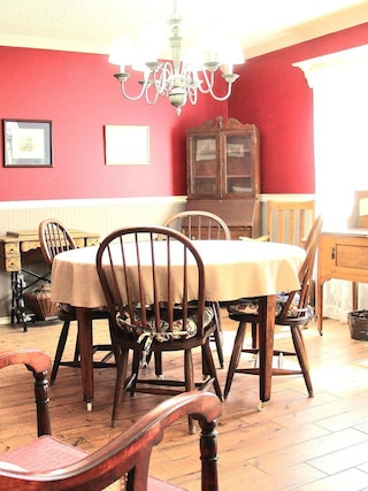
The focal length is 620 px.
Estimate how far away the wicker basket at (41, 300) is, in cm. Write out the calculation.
Edge pixels: (35, 288), (48, 320)
Actual size: about 28.0 cm
Size in the image = sqrt((48 - 35)^2 + (320 - 288)^2) = 35 px
Distance from the camera = focal length * actual size / size in the image = 620 * 28.0 / 35 = 496.0 cm
